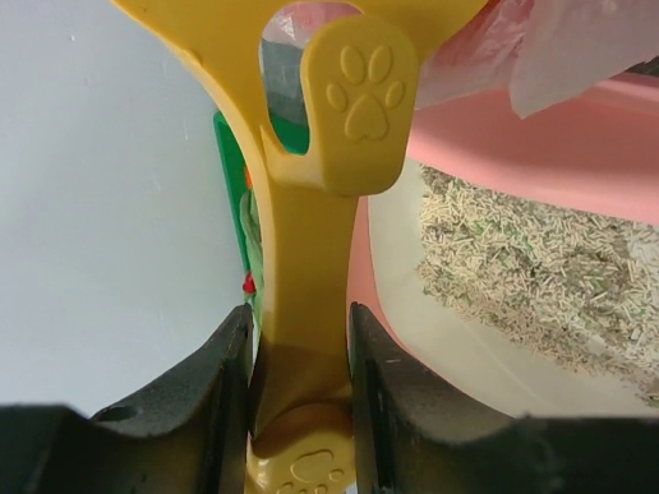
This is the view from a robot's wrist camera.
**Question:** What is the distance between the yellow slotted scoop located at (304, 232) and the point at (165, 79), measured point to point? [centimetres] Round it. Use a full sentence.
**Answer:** Going straight from the yellow slotted scoop located at (304, 232) to the point at (165, 79) covers 53 cm.

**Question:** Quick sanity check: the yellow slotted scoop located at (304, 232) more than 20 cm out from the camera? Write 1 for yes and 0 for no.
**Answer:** 0

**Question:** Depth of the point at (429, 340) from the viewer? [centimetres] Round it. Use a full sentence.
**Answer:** In this image, the depth of the point at (429, 340) is roughly 47 cm.

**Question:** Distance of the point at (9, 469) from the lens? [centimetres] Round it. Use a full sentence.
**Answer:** The point at (9, 469) has a depth from the camera of 3 cm.

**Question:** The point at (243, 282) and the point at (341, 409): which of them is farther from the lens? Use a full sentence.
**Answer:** In this photo, of the point at (243, 282) and the point at (341, 409), the more distant one is the point at (243, 282).

